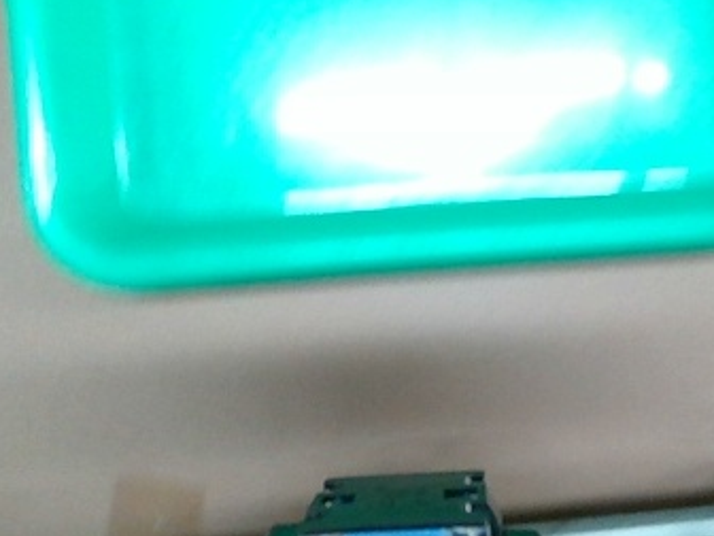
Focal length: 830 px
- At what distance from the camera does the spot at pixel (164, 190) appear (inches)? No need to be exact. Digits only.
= 11
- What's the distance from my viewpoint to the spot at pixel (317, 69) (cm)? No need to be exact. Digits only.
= 27
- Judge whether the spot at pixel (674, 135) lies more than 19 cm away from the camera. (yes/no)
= Yes
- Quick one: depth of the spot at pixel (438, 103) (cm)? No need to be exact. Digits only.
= 26
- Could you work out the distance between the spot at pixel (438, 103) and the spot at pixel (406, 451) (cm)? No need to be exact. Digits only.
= 11
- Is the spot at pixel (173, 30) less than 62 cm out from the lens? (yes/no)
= Yes
